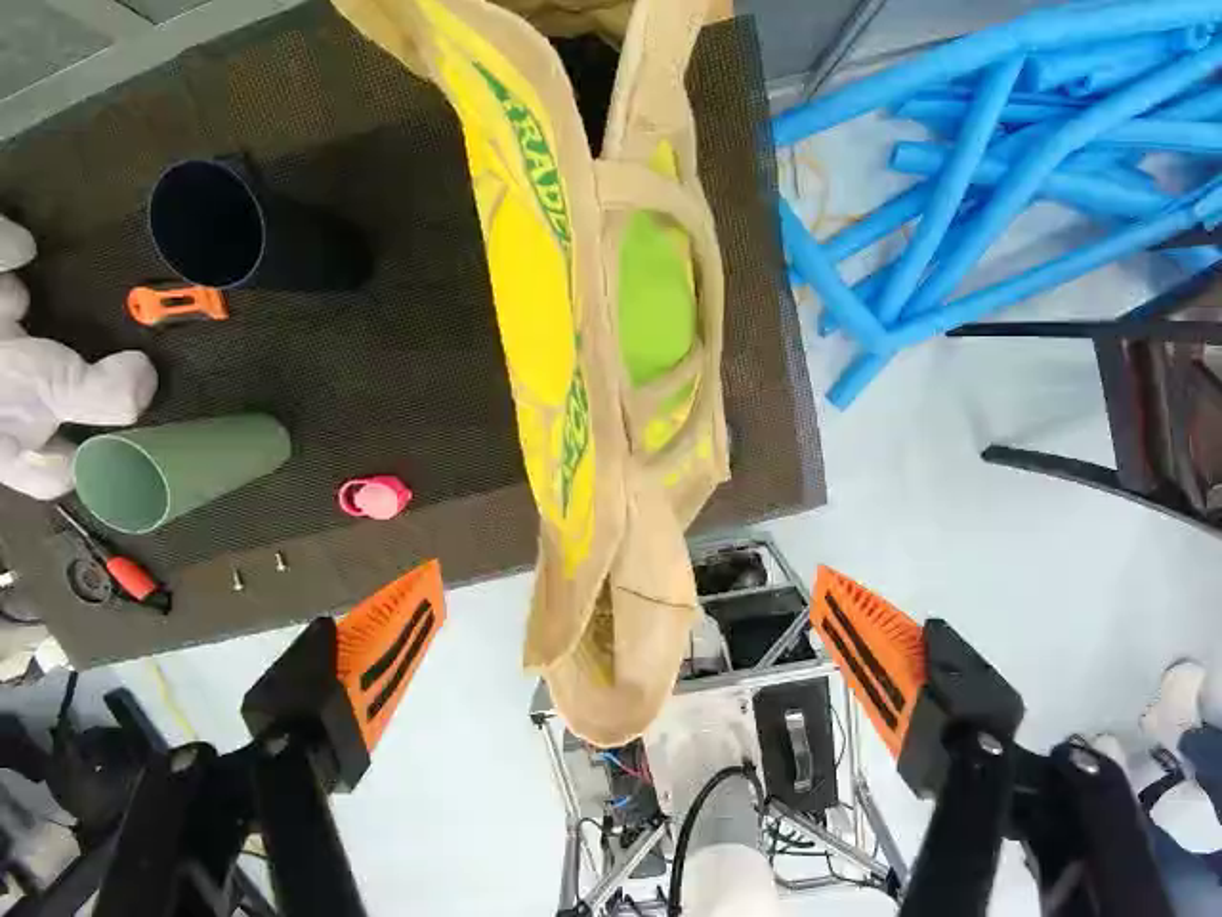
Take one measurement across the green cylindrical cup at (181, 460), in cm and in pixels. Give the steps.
Real size: about 8.3 cm
Endpoints: (176, 423), (190, 512)
Size in pixels = sqrt((190 - 176)^2 + (512 - 423)^2) = 90 px
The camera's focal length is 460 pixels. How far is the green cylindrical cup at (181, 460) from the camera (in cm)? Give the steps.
Distance = focal length * real size / size in pixels = 460 * 8.3 / 90 = 42.4 cm
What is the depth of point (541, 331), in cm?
39.3
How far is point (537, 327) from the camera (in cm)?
39.7
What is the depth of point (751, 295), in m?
0.491
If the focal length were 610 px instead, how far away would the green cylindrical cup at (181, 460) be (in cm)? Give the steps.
Distance = focal length * real size / size in pixels = 610 * 8.3 / 90 = 56.3 cm
